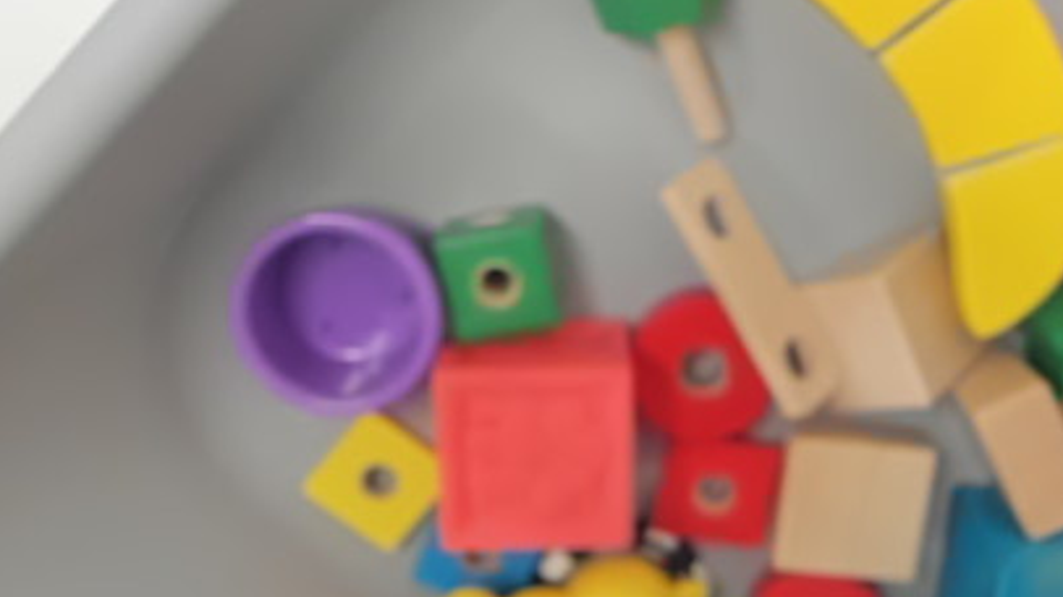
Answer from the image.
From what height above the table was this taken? approximately 400 mm
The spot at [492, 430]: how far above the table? approximately 50 mm
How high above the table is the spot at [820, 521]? approximately 17 mm
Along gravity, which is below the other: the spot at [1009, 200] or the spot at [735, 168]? the spot at [735, 168]
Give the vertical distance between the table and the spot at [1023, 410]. approximately 40 mm
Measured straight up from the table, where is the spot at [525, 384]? approximately 50 mm
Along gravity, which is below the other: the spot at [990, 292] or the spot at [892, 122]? the spot at [892, 122]
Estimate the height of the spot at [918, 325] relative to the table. approximately 21 mm
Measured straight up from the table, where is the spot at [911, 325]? approximately 22 mm
